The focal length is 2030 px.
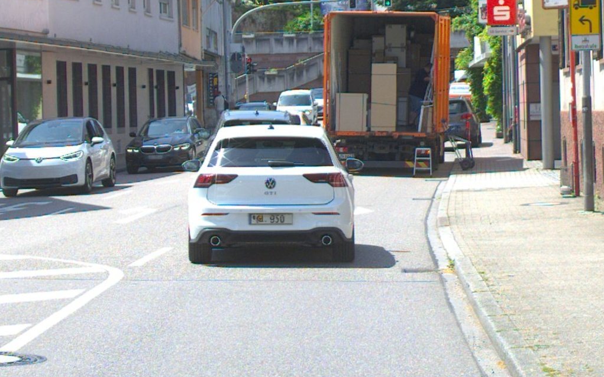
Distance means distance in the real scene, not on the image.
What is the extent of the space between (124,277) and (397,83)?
29761 mm

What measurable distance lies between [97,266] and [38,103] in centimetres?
3391

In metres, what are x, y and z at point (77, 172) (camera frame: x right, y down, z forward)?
(-4.53, -0.32, 40.89)

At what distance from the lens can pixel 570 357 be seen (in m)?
12.2

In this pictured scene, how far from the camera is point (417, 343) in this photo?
13891 millimetres

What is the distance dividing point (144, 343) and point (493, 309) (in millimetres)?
3261

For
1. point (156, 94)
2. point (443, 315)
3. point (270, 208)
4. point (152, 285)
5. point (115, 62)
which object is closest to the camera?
point (443, 315)

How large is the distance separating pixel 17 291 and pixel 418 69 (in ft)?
116

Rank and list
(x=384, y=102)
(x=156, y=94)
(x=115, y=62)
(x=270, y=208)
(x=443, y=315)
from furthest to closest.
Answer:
1. (x=156, y=94)
2. (x=115, y=62)
3. (x=384, y=102)
4. (x=270, y=208)
5. (x=443, y=315)

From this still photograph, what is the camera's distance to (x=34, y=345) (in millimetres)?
13672

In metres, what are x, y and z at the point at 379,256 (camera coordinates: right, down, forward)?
(0.85, 0.74, 22.27)

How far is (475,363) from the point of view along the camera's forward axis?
12750 mm

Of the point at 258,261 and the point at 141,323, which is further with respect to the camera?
the point at 258,261

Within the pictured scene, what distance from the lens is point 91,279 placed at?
19040 mm

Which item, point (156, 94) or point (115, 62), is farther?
point (156, 94)

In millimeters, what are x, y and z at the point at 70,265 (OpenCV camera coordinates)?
(-2352, 781, 20591)

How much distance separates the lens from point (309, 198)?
66.8ft

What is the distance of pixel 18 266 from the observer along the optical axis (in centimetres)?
2058

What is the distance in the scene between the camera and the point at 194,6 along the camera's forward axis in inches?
2976

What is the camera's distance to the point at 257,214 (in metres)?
20.3

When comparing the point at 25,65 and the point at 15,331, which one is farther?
the point at 25,65

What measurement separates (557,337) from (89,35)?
1861 inches

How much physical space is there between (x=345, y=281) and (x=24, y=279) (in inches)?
118
